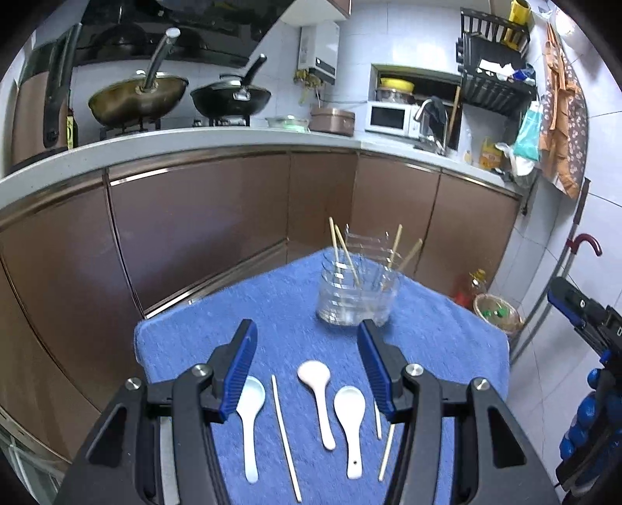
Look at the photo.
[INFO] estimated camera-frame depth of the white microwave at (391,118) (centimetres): 140.3
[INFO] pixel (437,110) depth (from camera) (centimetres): 106.2
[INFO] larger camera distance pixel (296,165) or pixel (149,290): pixel (296,165)
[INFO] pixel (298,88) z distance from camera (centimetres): 134.0
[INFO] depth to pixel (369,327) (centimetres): 10.6
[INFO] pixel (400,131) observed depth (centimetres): 139.6
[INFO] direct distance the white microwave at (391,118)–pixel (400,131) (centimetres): 12.3
